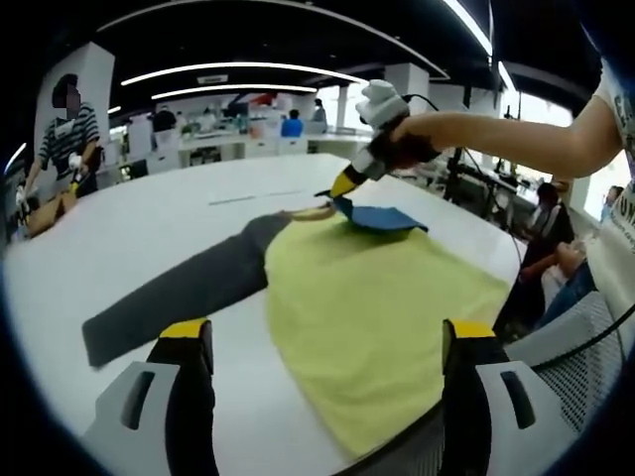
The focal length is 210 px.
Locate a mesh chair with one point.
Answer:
[585, 337]

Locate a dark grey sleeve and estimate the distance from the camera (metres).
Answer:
(189, 293), 0.230 metres

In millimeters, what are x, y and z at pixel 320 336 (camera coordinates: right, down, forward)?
(-6, 110, 206)

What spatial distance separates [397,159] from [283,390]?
320mm

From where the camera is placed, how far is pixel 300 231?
15.39 inches

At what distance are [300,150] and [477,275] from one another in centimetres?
252.5

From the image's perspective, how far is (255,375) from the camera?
0.516 ft

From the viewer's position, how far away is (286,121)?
96.05 inches

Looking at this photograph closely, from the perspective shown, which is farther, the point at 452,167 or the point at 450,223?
the point at 452,167

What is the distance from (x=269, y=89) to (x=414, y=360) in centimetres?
723.6

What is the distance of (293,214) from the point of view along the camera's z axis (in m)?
0.45

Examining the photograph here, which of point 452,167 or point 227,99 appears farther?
point 227,99

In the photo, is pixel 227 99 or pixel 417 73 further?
pixel 227 99

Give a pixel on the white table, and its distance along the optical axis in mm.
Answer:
(149, 228), 356 mm

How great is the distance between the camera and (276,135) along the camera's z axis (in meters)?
2.37

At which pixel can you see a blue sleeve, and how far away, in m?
(382, 218), 0.455 m

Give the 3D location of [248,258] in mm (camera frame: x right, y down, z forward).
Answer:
(-121, 39, 311)

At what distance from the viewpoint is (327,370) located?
17.1 cm

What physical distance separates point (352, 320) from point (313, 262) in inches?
4.46

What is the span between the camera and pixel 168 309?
0.20 meters

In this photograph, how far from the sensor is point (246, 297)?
9.58 inches
